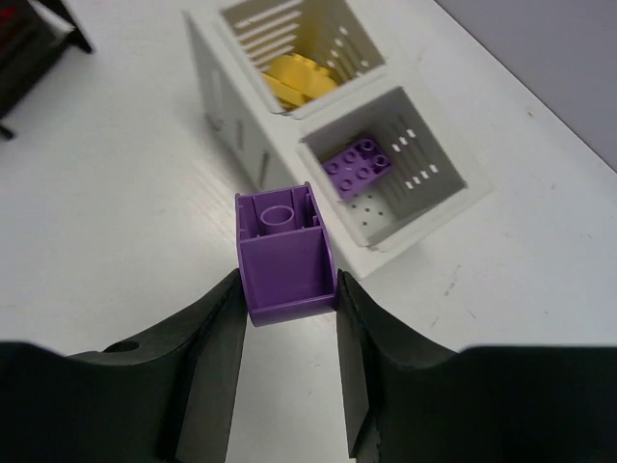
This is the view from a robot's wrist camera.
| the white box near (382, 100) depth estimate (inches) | 9 |
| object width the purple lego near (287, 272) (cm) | 3 |
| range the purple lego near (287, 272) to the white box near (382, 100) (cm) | 15 |
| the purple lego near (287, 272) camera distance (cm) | 14 |
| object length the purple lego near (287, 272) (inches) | 2 |
